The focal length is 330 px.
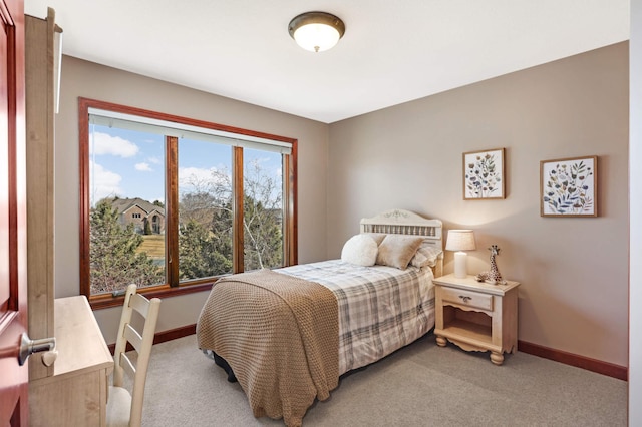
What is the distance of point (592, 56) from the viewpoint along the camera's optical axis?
2.63 metres

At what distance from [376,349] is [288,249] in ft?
6.89

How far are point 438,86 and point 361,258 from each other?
6.36ft

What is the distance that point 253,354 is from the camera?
2070mm

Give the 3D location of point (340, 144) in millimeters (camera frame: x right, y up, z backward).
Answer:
(278, 976, -4645)

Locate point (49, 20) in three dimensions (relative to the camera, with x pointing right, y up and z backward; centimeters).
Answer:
(-86, 61, -104)

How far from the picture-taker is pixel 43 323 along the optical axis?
1.04 meters

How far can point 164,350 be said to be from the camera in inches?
120

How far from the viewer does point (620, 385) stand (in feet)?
7.95

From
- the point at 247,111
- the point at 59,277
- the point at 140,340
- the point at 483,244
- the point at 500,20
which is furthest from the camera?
the point at 247,111

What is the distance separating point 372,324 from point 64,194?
2.75 metres

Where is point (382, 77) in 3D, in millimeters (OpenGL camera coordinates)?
(591, 1303, -3135)

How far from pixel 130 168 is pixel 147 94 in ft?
2.39

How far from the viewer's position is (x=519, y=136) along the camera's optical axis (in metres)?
3.02

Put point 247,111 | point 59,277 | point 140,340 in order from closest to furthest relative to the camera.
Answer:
1. point 140,340
2. point 59,277
3. point 247,111

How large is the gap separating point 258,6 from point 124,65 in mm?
1580

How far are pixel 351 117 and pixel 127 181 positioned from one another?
2.83 meters

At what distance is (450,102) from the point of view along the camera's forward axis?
3.47 metres

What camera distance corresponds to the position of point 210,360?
284 centimetres

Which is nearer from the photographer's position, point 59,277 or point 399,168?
point 59,277

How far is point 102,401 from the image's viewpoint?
1188 mm

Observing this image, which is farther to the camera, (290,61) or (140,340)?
(290,61)

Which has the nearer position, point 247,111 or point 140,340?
point 140,340
